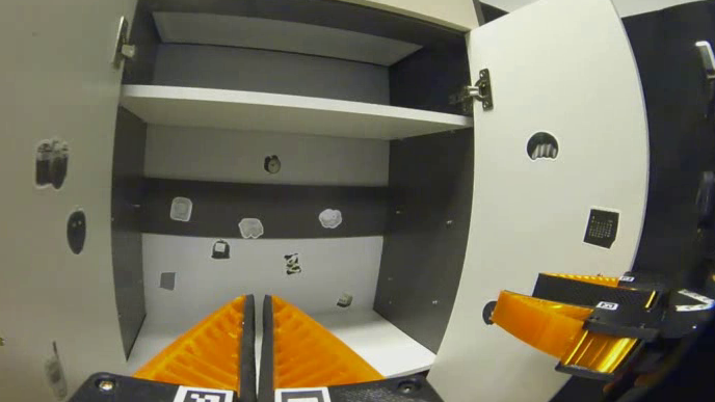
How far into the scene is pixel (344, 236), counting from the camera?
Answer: around 0.684 m
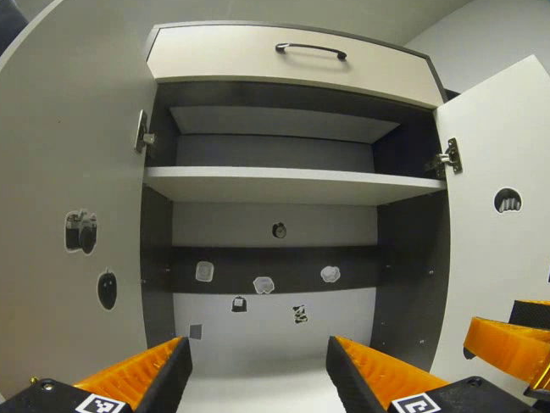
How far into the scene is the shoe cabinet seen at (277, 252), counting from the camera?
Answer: around 0.592 m
